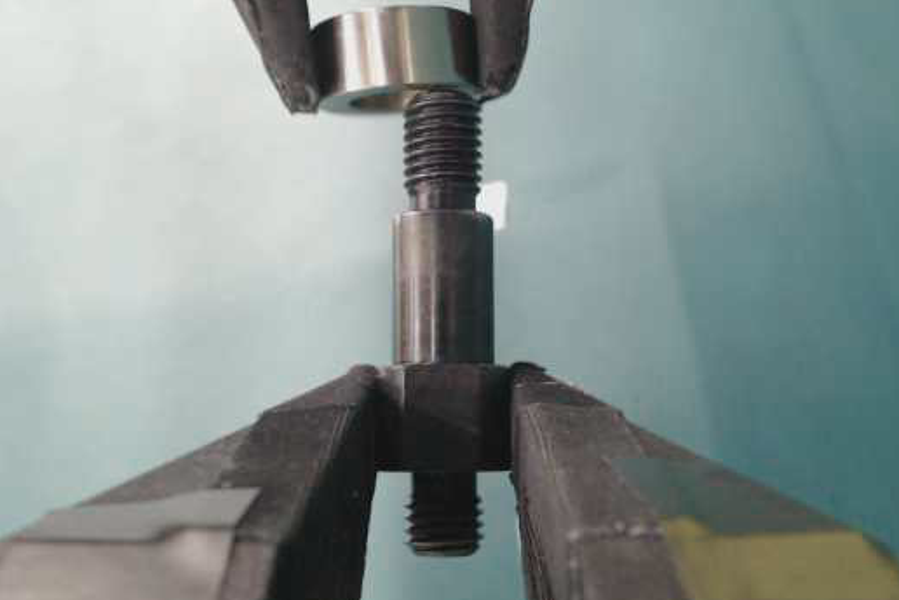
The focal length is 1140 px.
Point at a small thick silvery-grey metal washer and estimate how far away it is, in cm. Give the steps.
Pixel: (380, 54)
Edges: (318, 65), (476, 51)
Apparent size = √((476 − 318)² + (65 − 51)²) = 159 px
True size ≈ 2.2 cm
Depth = focal length × true size ÷ apparent size = 1140 × 2.2 ÷ 159 = 15.8 cm
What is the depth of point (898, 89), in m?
0.303
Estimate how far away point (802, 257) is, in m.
0.283
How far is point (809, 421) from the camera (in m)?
0.261
